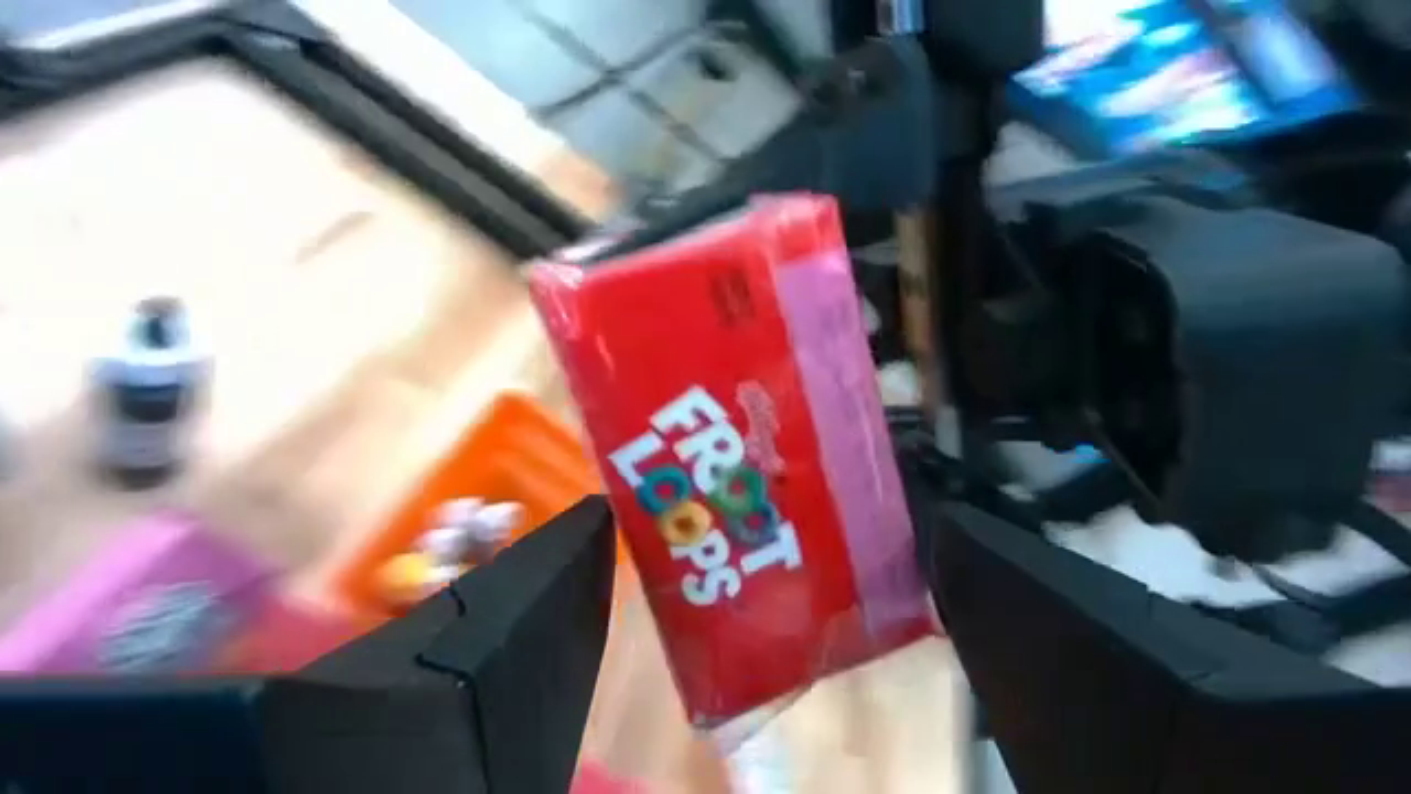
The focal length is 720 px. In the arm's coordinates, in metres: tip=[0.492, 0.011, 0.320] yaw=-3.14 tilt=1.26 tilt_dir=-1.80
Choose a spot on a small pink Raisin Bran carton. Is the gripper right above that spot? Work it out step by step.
Small pink Raisin Bran carton: at (148, 616)
Where the gripper would land: (777, 529)
Error right in the image ≈ -0.086 m
Error up in the image ≈ 0.038 m, ignoring height (the point only appears below the landing spot because of the viewpoint)
Image right, in the arm's axes = (cos(yaw), sin(yaw)) = (cos(-3.14), sin(-3.14)) = (-1.000, -0.002)
Image up, in the arm's axes = (-sin(yaw), cos(yaw)) = (0.002, -1.000)
Move = error right × image right + error up × image up = -0.086 × (-1.000, -0.002) + 0.038 × (0.002, -1.000) = (0.086, -0.038) m
Goal = tip + move = (0.492, 0.011) + (0.086, -0.038) = (0.578, -0.027) m
Length of the move = √(0.086² + (-0.038)²) = 0.094 m
Lined up (within 0.02 m)? 0.094 ≥ 0.02, so no
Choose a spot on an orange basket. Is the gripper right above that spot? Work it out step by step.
Orange basket: at (516, 462)
Where the gripper would land: (777, 529)
Error right in the image ≈ 0.022 m, ignoring height (the point only appears left of the landing spot because of the viewpoint)
Error up in the image ≈ 0.214 m
Image right, in the arm's axes = (cos(yaw), sin(yaw)) = (cos(-3.14), sin(-3.14)) = (-1.000, -0.002)
Image up, in the arm's axes = (-sin(yaw), cos(yaw)) = (0.002, -1.000)
Move = error right × image right + error up × image up = 0.022 × (-1.000, -0.002) + 0.214 × (0.002, -1.000) = (-0.022, -0.214) m
Goal = tip + move = (0.492, 0.011) + (-0.022, -0.214) = (0.470, -0.203) m
Length of the move = √((-0.022)² + (-0.214)²) = 0.215 m
Lined up (within 0.02 m)? 0.215 ≥ 0.02, so no
